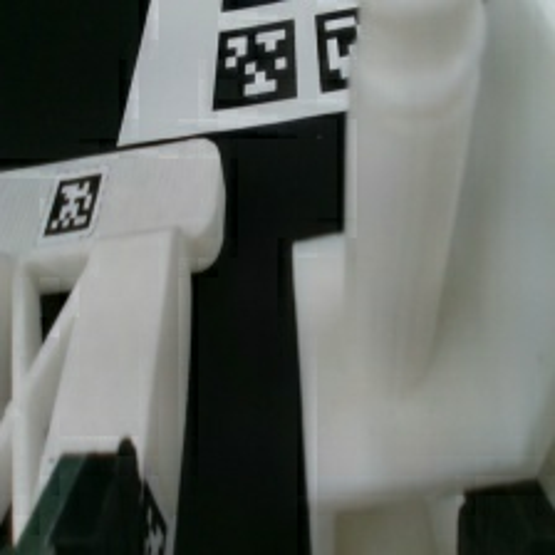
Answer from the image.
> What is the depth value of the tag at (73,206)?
16.9 cm
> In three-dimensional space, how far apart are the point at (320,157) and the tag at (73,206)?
11.4 cm
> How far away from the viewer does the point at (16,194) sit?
17.6 cm
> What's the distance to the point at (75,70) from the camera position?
25.3 cm
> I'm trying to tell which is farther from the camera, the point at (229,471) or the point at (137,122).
the point at (137,122)
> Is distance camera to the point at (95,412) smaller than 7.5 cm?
no
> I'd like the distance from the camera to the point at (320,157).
19.6 cm
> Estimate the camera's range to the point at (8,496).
12.8 cm
